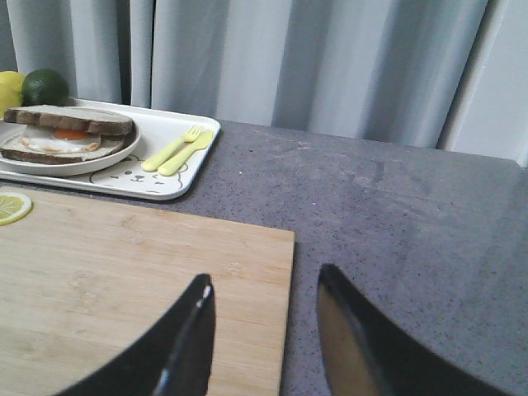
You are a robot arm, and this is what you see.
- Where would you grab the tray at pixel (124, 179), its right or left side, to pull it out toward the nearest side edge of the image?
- Left.
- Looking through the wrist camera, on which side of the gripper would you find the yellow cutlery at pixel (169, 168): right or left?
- Left.
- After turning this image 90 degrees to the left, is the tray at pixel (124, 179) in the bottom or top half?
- Bottom.
